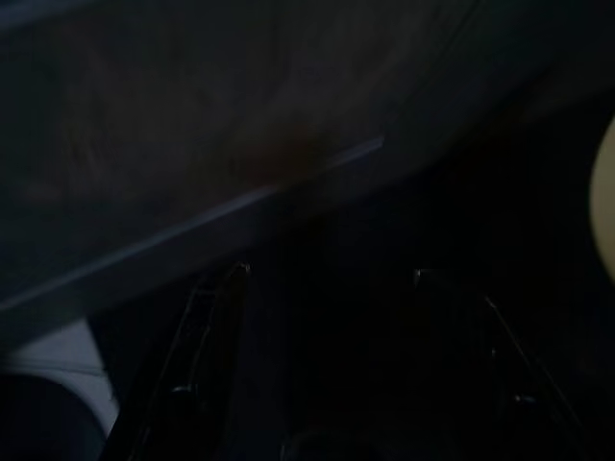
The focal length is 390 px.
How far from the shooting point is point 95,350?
616mm

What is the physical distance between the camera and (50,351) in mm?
608

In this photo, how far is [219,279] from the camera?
0.305 ft

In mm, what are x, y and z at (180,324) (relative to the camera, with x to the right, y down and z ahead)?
(-27, 20, 79)

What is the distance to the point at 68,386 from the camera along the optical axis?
0.60 meters

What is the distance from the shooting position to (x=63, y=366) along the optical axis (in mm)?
608

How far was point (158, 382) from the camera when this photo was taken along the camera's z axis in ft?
0.23

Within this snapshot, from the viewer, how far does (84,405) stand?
0.60 m

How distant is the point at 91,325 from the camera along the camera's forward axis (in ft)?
2.02

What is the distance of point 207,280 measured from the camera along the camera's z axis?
9.2 cm
